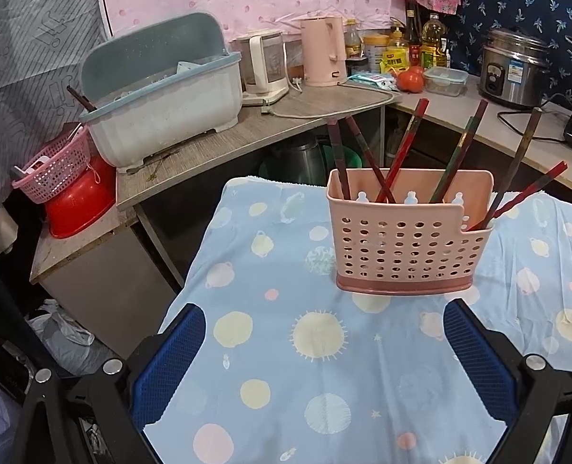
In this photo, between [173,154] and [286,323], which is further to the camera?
[173,154]

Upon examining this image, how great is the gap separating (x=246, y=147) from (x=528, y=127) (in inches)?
21.24

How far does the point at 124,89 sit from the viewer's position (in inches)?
26.63

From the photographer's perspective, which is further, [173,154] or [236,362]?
[173,154]

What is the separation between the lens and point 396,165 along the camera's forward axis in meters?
0.29

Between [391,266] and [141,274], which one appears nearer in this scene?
[391,266]

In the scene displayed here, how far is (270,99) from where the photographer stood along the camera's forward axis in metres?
0.79

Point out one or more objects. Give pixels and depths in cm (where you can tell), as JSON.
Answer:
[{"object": "pink basket", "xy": [57, 167]}, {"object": "pink perforated utensil holder", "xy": [410, 236], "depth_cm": 28.5}, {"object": "blue patterned cloth", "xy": [321, 383], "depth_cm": 28.7}, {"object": "counter", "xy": [511, 137], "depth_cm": 55.2}, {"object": "dish rack bin", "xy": [164, 98], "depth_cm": 55.7}, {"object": "rice cooker", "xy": [514, 67], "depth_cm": 58.5}]

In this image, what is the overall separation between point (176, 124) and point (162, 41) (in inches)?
10.96

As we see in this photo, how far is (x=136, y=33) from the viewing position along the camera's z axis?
1.757 feet

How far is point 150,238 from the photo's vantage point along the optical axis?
0.67m

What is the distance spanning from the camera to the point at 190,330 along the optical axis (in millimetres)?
98

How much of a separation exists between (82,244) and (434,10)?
1523 millimetres

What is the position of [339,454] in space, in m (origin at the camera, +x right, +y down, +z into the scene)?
(0.044, 0.221, 0.224)

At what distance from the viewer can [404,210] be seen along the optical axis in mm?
263

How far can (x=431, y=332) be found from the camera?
300 millimetres

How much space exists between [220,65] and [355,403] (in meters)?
0.67

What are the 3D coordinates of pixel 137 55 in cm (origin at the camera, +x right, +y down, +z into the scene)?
(-42.7, -47.0, 62.3)
